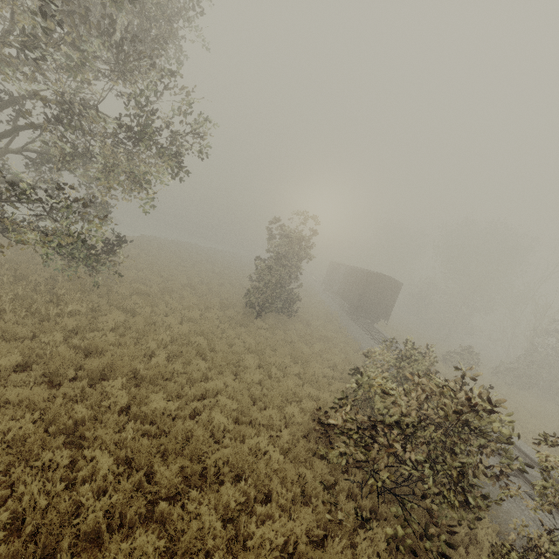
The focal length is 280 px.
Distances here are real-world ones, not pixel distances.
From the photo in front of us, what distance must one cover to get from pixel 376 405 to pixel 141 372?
653 centimetres

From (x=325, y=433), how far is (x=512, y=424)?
13.1 ft

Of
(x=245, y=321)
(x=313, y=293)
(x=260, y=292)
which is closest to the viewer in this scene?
(x=245, y=321)

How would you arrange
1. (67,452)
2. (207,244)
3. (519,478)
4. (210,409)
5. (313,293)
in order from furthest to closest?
(207,244), (313,293), (519,478), (210,409), (67,452)

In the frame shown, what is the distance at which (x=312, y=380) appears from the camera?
11281mm

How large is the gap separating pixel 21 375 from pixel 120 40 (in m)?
8.58

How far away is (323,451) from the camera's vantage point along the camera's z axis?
7.21 metres

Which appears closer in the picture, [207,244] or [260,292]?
[260,292]

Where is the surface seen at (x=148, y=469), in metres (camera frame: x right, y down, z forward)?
(-2.52, 3.67, 5.40)

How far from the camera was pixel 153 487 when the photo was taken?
5.23 m

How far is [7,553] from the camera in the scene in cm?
355

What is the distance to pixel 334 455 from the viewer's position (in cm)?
710

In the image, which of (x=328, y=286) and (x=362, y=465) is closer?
(x=362, y=465)

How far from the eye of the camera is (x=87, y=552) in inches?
159

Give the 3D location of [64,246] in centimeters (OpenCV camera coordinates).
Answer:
(-756, -115, 982)

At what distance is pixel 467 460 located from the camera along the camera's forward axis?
4.66 meters

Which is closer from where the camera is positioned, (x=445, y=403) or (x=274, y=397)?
(x=445, y=403)

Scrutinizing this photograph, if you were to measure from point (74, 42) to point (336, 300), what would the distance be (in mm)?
32609

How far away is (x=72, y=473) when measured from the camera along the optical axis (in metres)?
5.01

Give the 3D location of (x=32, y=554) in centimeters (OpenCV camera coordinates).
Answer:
(-326, 363, 369)

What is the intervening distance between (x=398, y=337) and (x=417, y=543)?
75.8ft

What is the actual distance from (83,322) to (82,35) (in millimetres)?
8067
